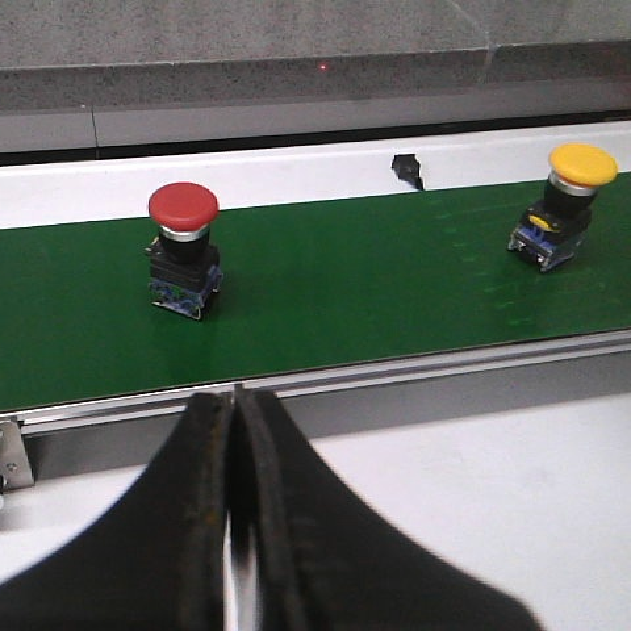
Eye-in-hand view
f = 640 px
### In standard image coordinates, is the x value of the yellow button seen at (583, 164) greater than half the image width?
yes

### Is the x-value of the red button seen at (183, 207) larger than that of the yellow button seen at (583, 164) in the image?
no

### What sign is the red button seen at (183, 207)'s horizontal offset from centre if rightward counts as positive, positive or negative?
negative

